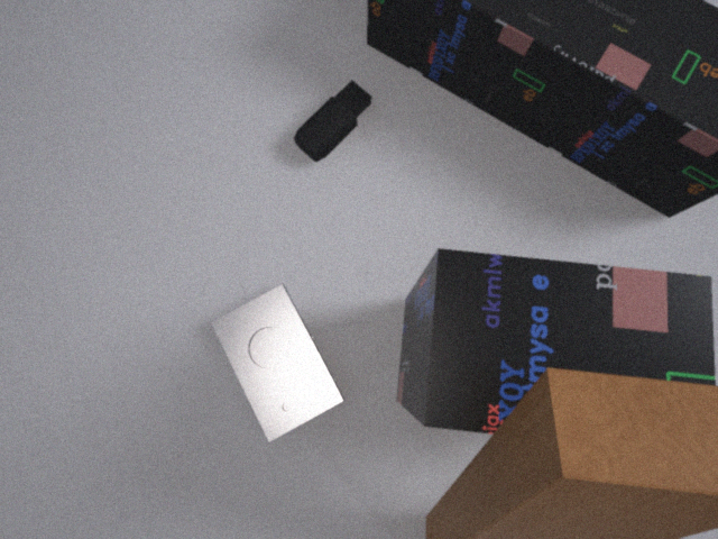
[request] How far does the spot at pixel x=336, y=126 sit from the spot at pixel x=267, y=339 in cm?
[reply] 14.1
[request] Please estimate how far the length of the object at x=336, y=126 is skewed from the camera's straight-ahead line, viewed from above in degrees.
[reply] 44
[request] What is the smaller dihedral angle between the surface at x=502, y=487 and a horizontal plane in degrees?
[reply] 90
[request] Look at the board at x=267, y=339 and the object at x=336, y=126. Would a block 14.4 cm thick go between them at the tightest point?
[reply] no
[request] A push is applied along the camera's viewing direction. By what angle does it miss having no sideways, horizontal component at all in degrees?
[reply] 11
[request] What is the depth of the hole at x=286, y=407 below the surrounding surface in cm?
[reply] 0.4
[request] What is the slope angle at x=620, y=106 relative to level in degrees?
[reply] 90
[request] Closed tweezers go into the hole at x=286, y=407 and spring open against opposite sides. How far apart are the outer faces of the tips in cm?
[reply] 0.5
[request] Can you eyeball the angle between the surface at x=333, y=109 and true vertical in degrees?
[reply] 88
